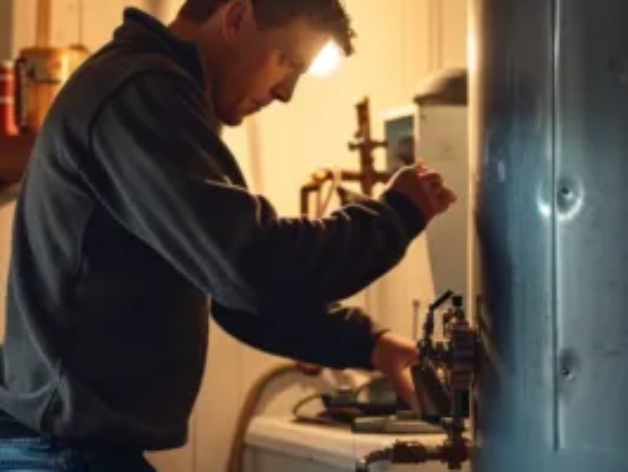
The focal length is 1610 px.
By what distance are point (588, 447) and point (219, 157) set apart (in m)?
0.51

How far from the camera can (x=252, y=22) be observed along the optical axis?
6.45 feet

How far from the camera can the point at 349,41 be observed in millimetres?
2054

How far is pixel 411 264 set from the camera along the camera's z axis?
372 centimetres

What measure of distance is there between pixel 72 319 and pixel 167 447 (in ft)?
0.62

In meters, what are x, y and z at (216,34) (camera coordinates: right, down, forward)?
(-0.12, -0.25, 1.98)

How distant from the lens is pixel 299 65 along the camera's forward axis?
2.01 meters

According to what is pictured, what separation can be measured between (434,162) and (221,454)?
3.06ft

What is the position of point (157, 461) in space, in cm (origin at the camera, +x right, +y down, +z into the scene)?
(-35, 50, 357)

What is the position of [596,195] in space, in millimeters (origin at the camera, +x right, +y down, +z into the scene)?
(300, -43, 1720)

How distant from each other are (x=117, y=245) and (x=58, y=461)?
252mm

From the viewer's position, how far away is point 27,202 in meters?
1.91

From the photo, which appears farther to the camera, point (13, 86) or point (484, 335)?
point (13, 86)

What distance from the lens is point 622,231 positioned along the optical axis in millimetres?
1709

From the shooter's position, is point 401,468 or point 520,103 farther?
point 401,468

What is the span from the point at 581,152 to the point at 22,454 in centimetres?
72

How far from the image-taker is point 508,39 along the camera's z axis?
5.97ft

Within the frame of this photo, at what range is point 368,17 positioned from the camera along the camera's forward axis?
374 centimetres

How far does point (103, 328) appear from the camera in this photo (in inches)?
71.3

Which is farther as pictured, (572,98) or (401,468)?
(401,468)

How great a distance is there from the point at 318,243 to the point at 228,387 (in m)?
1.88
